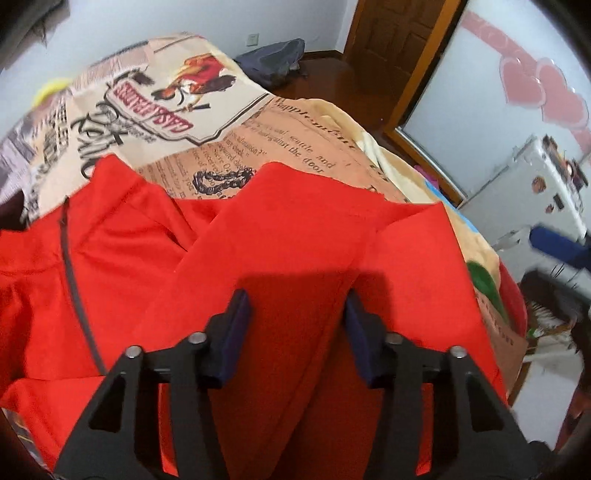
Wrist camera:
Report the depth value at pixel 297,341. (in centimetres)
Approximately 10.2 centimetres.
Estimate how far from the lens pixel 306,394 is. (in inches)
It's about 3.5 inches away.
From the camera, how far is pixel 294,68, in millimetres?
It's about 1087 millimetres away.
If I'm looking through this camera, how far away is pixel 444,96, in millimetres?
671 millimetres.
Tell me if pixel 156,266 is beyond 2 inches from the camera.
Yes
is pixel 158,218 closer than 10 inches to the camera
Yes
